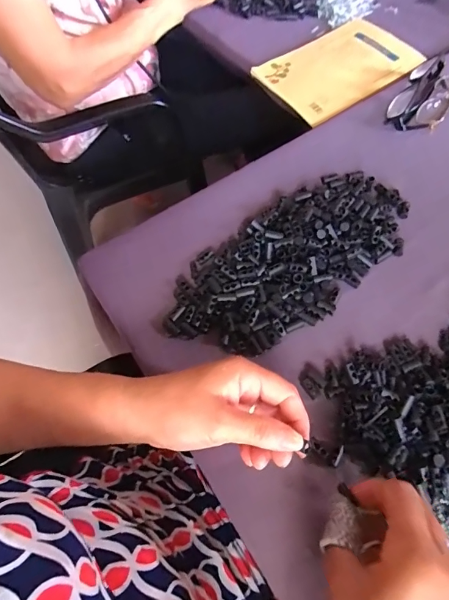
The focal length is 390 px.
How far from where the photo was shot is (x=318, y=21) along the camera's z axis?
633mm

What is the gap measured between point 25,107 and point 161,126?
218mm

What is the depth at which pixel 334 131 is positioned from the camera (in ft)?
1.606

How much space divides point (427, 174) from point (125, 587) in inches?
19.19

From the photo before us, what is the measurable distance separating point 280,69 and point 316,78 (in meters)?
0.057

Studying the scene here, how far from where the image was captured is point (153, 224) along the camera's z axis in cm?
42.7

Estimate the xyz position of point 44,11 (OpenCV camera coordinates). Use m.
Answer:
(-0.224, -0.358, 0.483)

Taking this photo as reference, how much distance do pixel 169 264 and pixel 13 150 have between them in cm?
44.0

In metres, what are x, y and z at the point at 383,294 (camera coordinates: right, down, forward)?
(0.156, -0.006, 0.381)

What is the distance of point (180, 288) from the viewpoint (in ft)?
1.263

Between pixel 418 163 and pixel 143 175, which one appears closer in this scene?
pixel 418 163

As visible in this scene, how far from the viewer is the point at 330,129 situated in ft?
1.613

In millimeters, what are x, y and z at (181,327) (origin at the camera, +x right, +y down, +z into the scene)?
(-40, 26, 366)

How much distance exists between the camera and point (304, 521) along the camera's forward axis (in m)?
0.296

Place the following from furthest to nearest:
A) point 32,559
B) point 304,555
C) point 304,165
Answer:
point 304,165 → point 304,555 → point 32,559

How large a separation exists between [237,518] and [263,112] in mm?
666

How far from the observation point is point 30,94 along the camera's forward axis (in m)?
0.602

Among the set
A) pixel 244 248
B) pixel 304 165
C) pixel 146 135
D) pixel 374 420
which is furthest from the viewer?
pixel 146 135

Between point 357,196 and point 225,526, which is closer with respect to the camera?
point 225,526

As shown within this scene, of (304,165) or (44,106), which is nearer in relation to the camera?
(304,165)

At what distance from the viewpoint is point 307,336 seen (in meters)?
0.362

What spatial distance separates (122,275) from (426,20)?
0.655m

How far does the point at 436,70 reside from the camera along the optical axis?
0.510m
